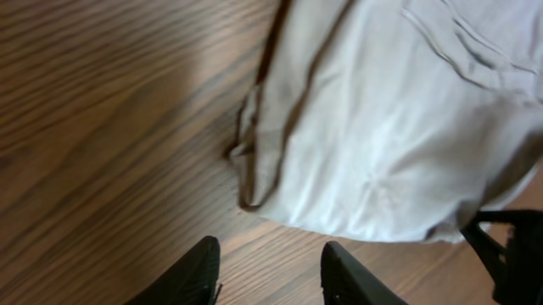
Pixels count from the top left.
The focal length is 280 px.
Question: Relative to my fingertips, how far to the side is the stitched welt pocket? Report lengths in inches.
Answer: right by 6.8

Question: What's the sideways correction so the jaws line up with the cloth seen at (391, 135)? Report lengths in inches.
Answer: right by 3.4

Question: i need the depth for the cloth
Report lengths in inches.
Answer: 7.8

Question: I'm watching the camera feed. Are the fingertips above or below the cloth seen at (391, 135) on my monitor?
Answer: below

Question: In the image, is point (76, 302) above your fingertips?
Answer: no

